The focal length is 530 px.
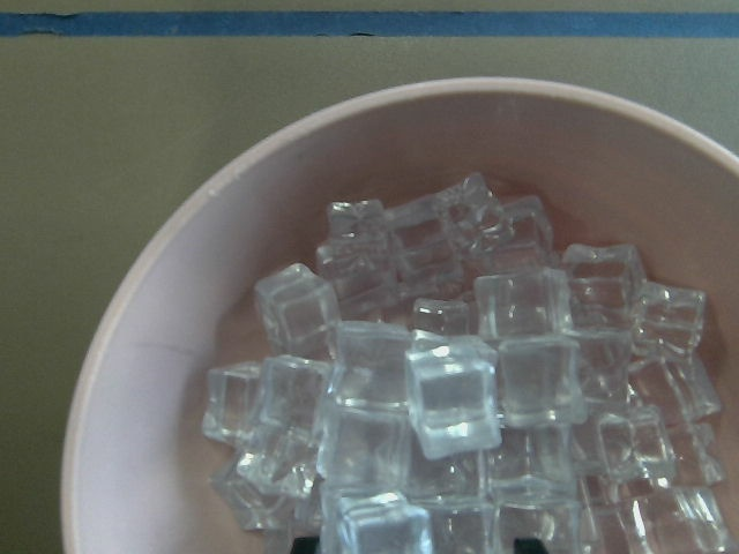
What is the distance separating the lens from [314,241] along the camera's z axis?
176mm

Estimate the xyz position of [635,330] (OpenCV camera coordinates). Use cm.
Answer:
(8.5, 1.8, 17.1)

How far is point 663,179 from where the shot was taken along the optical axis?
0.138 m

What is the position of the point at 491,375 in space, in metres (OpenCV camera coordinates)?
(0.031, 0.026, 0.139)

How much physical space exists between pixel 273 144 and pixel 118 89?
5.32 inches

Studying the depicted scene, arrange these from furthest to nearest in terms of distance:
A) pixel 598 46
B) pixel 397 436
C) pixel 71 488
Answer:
1. pixel 598 46
2. pixel 397 436
3. pixel 71 488

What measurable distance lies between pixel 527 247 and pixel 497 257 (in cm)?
1.0

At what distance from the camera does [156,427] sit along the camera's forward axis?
0.519 ft

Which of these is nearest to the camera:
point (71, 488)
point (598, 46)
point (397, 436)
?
point (71, 488)

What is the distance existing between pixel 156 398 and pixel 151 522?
36 millimetres

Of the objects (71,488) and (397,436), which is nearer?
(71,488)

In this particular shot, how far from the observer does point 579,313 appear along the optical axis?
6.83 inches

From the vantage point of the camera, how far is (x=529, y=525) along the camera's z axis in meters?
0.162

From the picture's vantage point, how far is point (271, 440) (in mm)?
169

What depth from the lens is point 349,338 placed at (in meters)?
0.160

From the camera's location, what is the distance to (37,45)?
8.66 inches

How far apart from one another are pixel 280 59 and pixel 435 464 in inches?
6.59

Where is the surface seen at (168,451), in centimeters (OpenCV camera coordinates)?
(-6.3, 5.5, 16.5)

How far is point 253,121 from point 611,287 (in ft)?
0.495

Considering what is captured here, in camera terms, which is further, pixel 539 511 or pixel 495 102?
pixel 539 511

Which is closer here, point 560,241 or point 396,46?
point 560,241

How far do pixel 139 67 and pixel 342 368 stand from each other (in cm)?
15.5

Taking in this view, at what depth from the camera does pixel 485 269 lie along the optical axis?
0.584 feet
